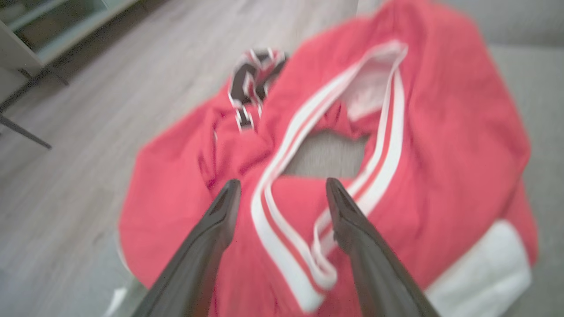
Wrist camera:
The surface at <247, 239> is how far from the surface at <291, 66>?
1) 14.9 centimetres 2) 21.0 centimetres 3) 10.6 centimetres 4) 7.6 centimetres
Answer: 1
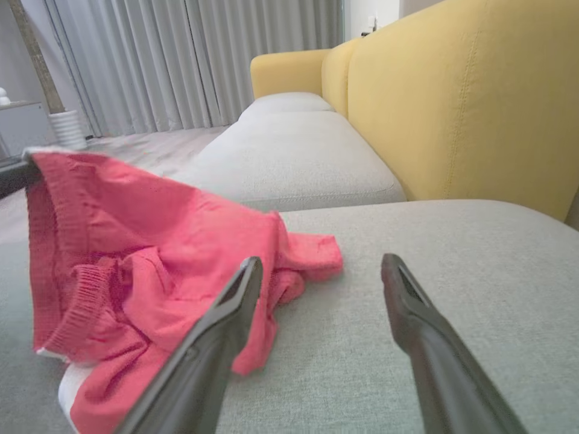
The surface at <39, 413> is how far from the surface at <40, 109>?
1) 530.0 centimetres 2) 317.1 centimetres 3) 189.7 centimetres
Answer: 2
